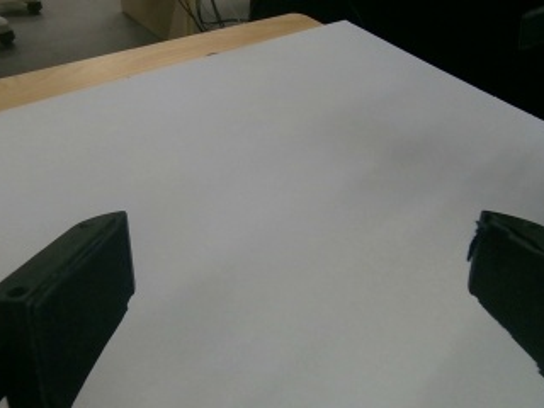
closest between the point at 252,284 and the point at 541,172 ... the point at 252,284
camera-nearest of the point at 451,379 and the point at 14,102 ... the point at 451,379
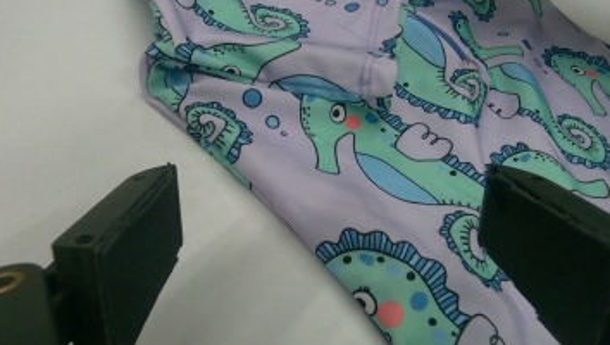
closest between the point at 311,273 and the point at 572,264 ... the point at 572,264
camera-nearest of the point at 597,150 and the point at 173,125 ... the point at 173,125
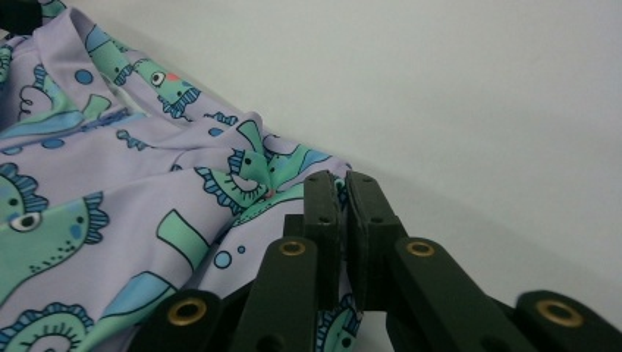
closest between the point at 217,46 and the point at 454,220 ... the point at 454,220
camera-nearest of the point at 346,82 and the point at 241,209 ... the point at 241,209
